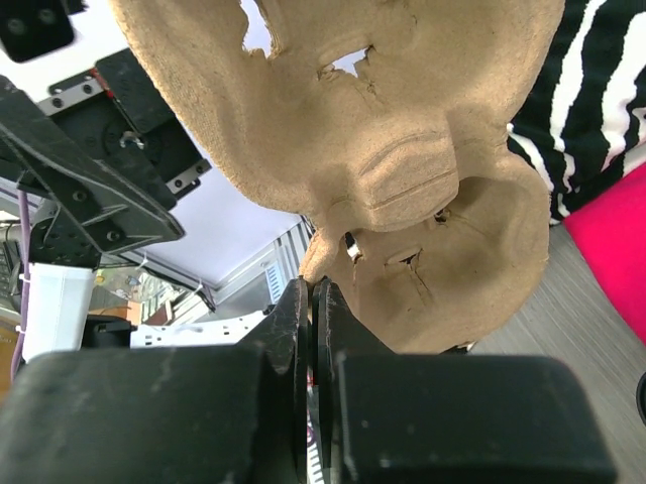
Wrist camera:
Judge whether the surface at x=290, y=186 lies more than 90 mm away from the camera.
Yep
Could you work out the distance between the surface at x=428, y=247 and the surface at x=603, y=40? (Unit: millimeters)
Roughly 494 mm
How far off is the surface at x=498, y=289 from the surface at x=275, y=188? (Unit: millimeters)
Roughly 101 mm
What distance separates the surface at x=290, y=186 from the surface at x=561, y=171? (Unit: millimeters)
Roughly 496 mm
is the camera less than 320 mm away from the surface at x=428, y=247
Yep
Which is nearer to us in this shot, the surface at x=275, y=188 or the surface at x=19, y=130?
The surface at x=275, y=188
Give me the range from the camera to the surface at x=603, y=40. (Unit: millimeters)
Roughly 477 mm
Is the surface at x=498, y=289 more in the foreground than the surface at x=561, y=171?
Yep
